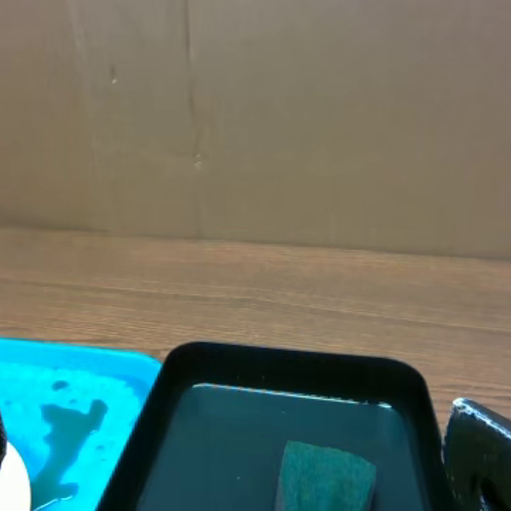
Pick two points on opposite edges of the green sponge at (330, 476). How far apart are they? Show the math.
True span ≈ 5.5 cm
Edge pixels: (280, 476), (375, 476)
Span in pixels = 375 - 280 = 95 px
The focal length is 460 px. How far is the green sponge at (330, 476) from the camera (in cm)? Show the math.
Depth = focal length × true span / span in pixels = 460 × 5.5 / 95 = 26.6 cm
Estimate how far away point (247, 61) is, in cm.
53.6
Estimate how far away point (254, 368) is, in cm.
36.3
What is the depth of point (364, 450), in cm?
30.9
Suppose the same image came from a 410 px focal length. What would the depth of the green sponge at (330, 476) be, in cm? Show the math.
Depth = focal length × true span / span in pixels = 410 × 5.5 / 95 = 23.7 cm
